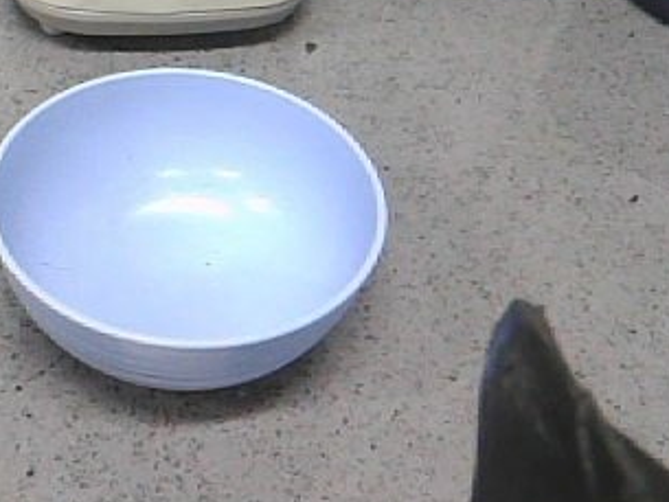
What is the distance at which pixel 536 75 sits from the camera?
53.0 centimetres

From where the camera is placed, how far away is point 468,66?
528 mm

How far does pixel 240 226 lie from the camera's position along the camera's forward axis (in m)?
0.407

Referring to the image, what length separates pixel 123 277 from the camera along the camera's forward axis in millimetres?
387

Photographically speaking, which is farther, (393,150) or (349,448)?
(393,150)

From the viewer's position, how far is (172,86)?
400 millimetres

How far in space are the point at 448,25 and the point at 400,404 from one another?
244 millimetres

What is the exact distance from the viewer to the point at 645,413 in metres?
0.391

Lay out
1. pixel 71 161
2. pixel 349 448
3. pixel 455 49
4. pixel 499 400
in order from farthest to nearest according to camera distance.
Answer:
pixel 455 49 > pixel 71 161 > pixel 349 448 > pixel 499 400

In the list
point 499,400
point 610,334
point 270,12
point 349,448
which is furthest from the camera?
point 270,12

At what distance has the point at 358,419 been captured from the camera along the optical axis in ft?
1.216

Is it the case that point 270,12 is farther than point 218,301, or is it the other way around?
point 270,12

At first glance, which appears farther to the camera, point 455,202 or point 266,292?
point 455,202

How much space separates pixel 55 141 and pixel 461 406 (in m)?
0.171

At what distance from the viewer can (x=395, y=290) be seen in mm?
416

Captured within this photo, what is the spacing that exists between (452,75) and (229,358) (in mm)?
248

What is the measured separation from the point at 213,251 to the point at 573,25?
26.4 cm

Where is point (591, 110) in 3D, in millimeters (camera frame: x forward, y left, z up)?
(516, -120, 66)

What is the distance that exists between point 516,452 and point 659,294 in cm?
34.4

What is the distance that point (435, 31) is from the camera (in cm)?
54.6

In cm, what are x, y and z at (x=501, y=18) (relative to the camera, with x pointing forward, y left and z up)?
(56.3, -8.6, 12.1)

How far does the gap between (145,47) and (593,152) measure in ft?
0.693

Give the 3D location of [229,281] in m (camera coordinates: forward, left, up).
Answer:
(0.393, 0.039, -0.011)
